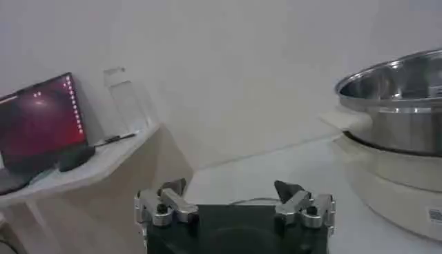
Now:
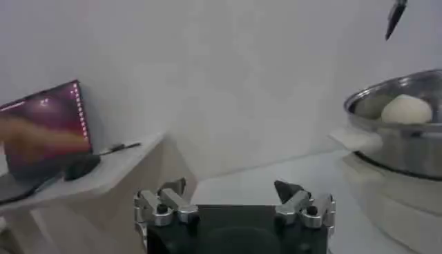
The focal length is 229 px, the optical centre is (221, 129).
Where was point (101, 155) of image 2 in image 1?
[96, 147]
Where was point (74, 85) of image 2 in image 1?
[67, 77]
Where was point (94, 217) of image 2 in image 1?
[92, 210]
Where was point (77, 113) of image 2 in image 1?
[70, 106]
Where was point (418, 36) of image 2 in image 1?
[412, 20]
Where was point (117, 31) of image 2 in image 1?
[108, 21]
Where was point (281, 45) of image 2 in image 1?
[274, 32]
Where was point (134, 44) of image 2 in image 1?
[126, 34]
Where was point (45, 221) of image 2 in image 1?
[44, 215]
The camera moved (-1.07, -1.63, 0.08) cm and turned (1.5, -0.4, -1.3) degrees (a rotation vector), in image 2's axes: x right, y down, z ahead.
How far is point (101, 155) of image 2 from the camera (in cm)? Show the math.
Match in image 1: (96, 147)
Lens distortion: small
Corrected for the turn = (96, 147) rotated by (-1.5, 0.4, 1.3) degrees = (97, 150)
Parallax in y = 150 - 155 = -5 px, too small to triangulate
Estimated depth ~ 70.7 cm
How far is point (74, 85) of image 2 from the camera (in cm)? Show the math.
Match in image 1: (67, 77)
Lens distortion: small
Corrected for the turn = (67, 77) rotated by (-1.5, 0.4, 1.3) degrees = (71, 80)
Parallax in y = 80 - 85 = -5 px, too small to triangulate
Estimated depth ~ 77.7 cm
